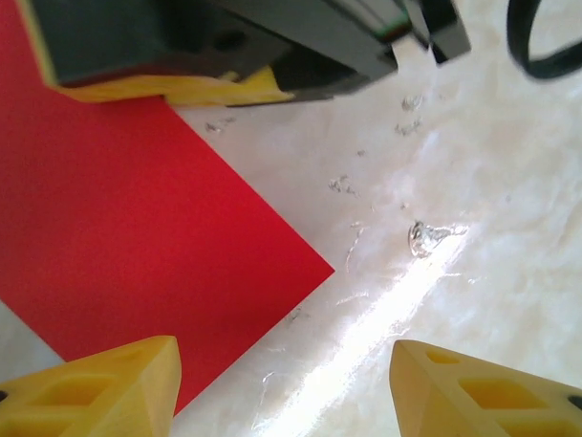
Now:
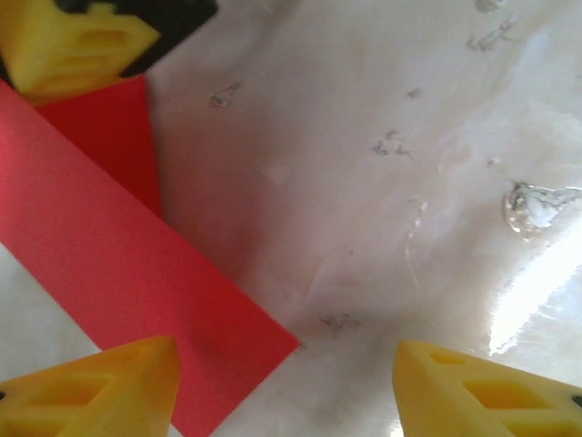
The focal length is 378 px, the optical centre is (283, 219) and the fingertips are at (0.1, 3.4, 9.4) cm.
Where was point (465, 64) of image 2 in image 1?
[393, 141]
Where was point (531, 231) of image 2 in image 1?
[423, 254]
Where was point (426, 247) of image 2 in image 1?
[360, 260]
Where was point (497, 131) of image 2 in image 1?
[408, 187]
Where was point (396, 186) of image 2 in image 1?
[344, 215]
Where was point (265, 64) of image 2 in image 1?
[257, 109]
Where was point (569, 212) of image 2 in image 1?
[443, 244]
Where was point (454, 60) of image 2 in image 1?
[386, 137]
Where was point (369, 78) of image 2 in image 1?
[332, 137]
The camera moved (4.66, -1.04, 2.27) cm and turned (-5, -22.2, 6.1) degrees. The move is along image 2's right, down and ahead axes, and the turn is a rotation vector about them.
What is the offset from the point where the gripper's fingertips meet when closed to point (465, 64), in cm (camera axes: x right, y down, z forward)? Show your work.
In image 1: (393, 141)
Lens distortion: small
With the camera's turn undone = (393, 141) rotated by (5, 22.2, -6.1) degrees = (574, 60)
Parallax in x = 574 - 465 = 109 px
Pixels from centre = 574 - 283 = 291 px
Depth = (focal length * move right - pixels from centre * move ahead) / parallax = (378 * 4.66 - 291 * 2.27) / 109 = (1761.48 - 660.57) / 109 = 1100.91 / 109 = 10.1 cm
Right of the camera = (x - centre x) * depth / focal length = (465 - 283) * 10.1 / 378 = 4.9 cm
Down from the camera = (y - centre y) * depth / focal length = (64 - 219) * 10.1 / 378 = -4.1 cm
From the fingertips = (right, down, depth) - fingertips = (4.9, -4.1, 10.1) - (0.1, 3.4, 9.4) = (4.8, -7.5, 0.7) cm
Between the fingers? no
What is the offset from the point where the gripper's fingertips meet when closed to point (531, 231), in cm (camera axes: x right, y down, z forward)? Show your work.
In image 1: (423, 254)
Lens distortion: small
With the camera's turn undone = (423, 254) rotated by (5, 22.2, -6.1) degrees = (631, 197)
Parallax in x = 631 - 531 = 100 px
Pixels from centre = 631 - 283 = 348 px
Depth = (focal length * move right - pixels from centre * move ahead) / parallax = (378 * 4.66 - 348 * 2.27) / 100 = (1761.48 - 789.96) / 100 = 971.52 / 100 = 9.7 cm
Right of the camera = (x - centre x) * depth / focal length = (531 - 283) * 9.7 / 378 = 6.4 cm
Down from the camera = (y - centre y) * depth / focal length = (231 - 219) * 9.7 / 378 = 0.3 cm
From the fingertips = (right, down, depth) - fingertips = (6.4, 0.3, 9.7) - (0.1, 3.4, 9.4) = (6.3, -3.1, 0.3) cm
Between the fingers? no
